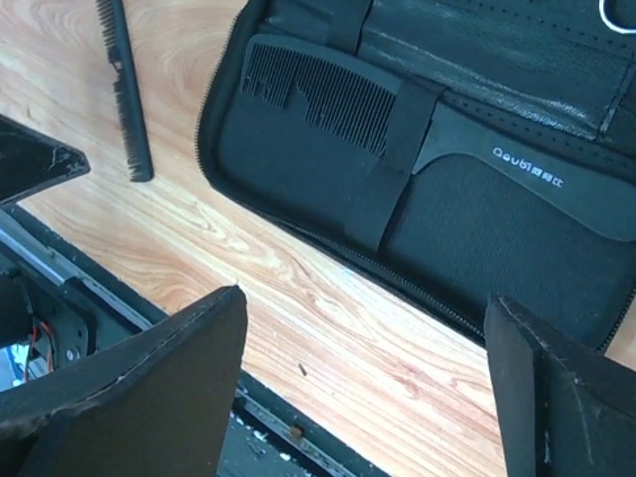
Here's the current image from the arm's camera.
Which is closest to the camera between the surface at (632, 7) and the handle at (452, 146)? The surface at (632, 7)
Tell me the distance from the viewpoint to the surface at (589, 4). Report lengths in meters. 0.189 m
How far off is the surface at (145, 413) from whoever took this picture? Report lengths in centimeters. 9.3 cm
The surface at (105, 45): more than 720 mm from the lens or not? Nope
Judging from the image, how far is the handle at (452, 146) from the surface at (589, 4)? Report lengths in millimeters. 72 mm
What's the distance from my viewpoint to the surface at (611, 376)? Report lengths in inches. 3.2 in
